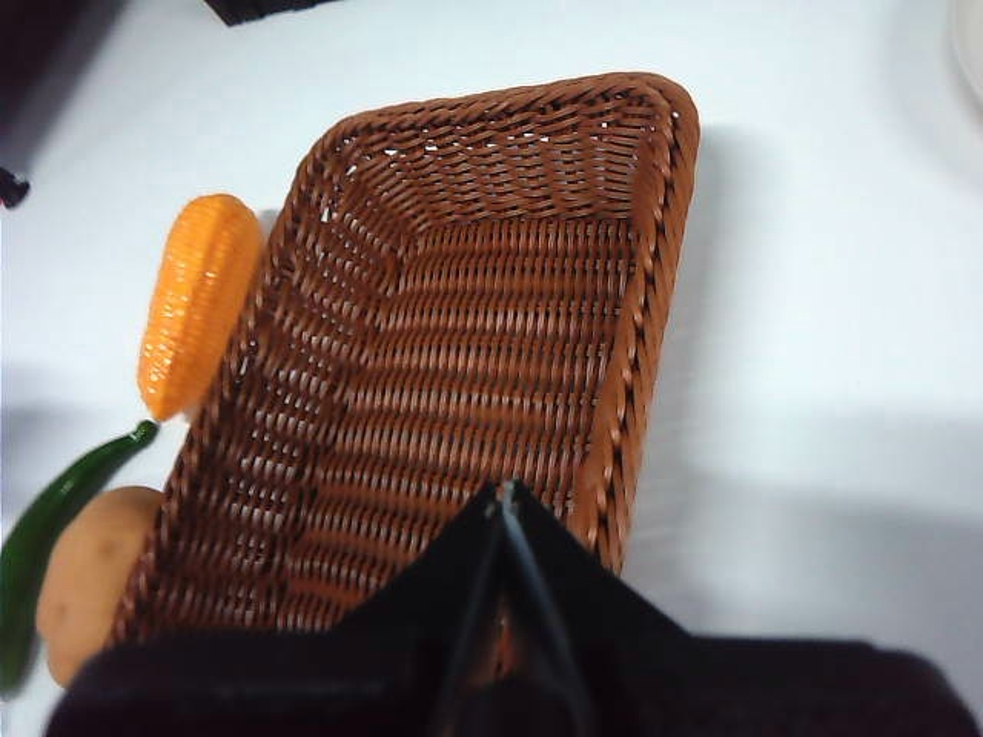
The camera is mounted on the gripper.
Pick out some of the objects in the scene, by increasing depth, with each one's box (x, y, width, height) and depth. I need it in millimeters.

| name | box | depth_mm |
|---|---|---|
| brown potato | [37, 487, 126, 199] | 297 |
| brown wicker basket | [114, 74, 585, 568] | 343 |
| orange corn cob | [138, 195, 125, 226] | 370 |
| green chili pepper | [0, 421, 158, 275] | 372 |

